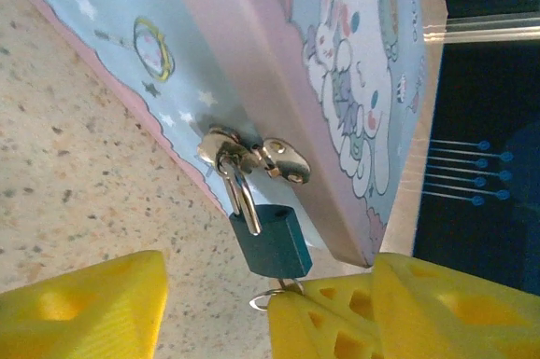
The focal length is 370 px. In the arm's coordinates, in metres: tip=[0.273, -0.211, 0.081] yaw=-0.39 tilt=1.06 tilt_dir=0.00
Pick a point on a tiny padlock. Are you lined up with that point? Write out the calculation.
Tiny padlock: pixel (277, 254)
Where the gripper would land if lowered vertically: (102, 219)
Error right in the image ≈ 0.027 m
Error up in the image ≈ -0.011 m
Image right, in the arm's axes = (cos(yaw), sin(yaw)) = (cos(-0.39), sin(-0.39)) = (0.925, -0.380)
Image up, in the arm's axes = (-sin(yaw), cos(yaw)) = (0.380, 0.925)
Move = error right × image right + error up × image up = 0.027 × (0.925, -0.380) + (-0.011) × (0.380, 0.925) = (0.021, -0.020) m
Target = tip + move = (0.273, -0.211) + (0.021, -0.020) = (0.294, -0.231) m
Distance to move = √(0.021² + (-0.020)²) = 0.029 m
Lined up (within 0.02 m)? 0.029 ≥ 0.02, so no
